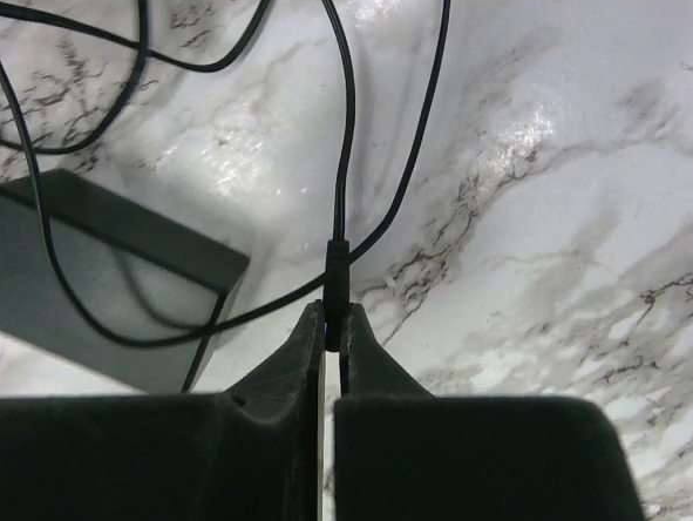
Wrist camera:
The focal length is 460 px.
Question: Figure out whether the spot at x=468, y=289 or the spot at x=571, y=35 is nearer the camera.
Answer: spot at x=571, y=35

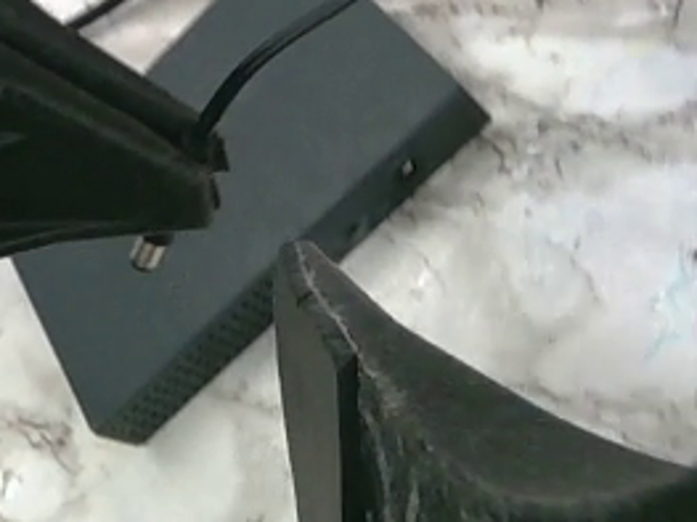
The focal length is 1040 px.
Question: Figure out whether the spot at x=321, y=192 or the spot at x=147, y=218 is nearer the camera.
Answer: spot at x=147, y=218

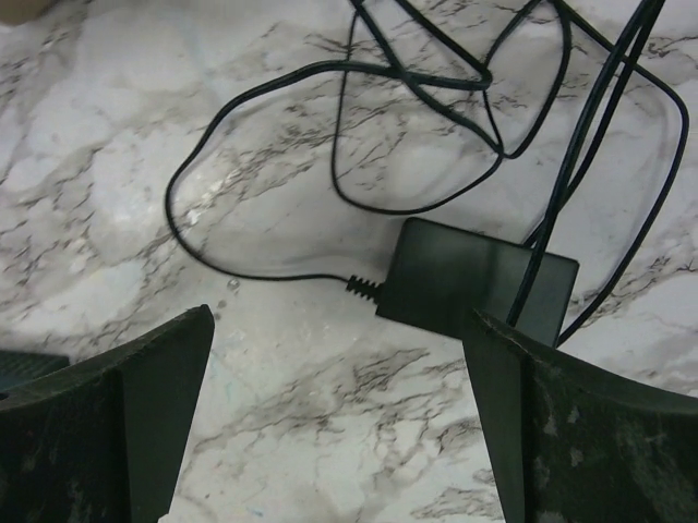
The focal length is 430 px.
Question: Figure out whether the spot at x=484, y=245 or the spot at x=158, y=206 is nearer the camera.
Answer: spot at x=484, y=245

